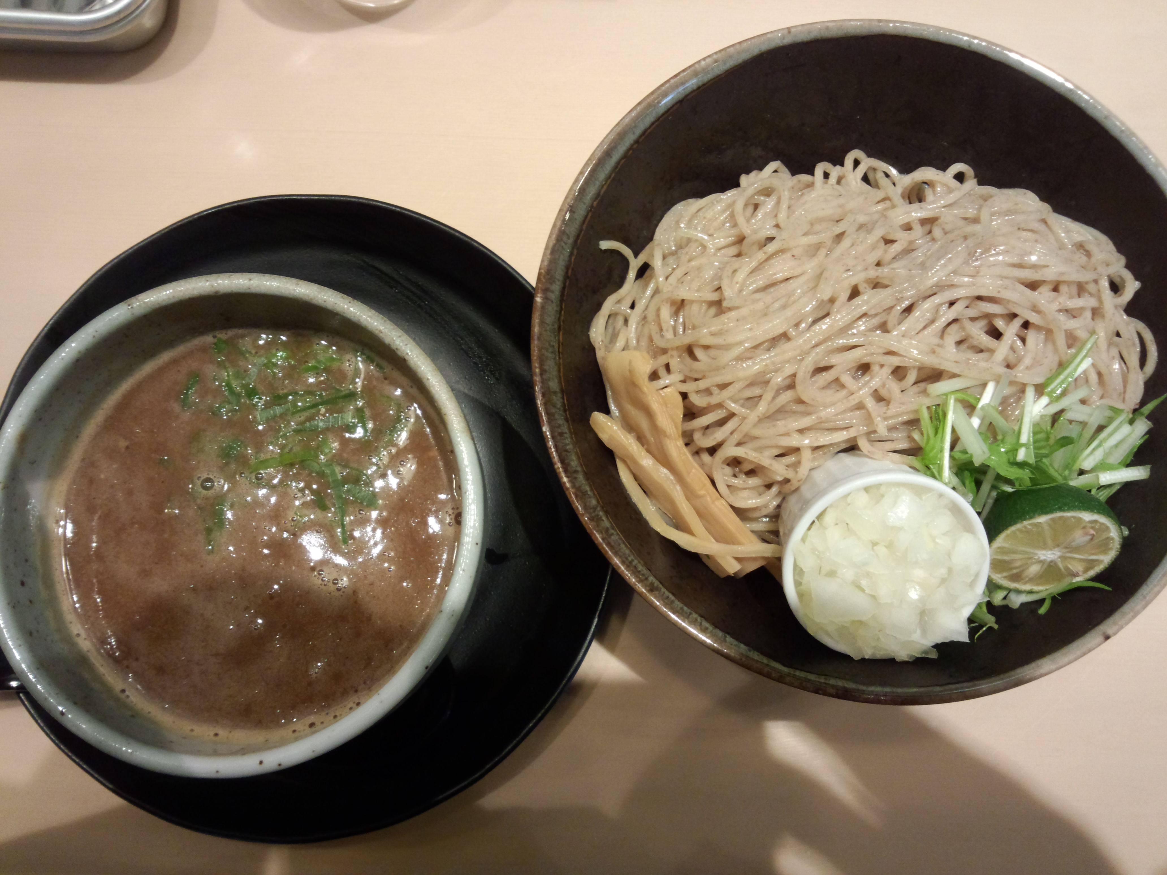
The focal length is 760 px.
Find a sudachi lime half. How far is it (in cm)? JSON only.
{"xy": [1049, 537], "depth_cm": 21.9}
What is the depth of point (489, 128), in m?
0.302
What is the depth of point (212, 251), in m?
0.258
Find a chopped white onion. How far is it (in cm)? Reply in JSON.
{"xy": [888, 572], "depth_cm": 21.2}
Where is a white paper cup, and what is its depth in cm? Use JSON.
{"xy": [842, 485], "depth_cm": 22.1}
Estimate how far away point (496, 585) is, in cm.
25.4
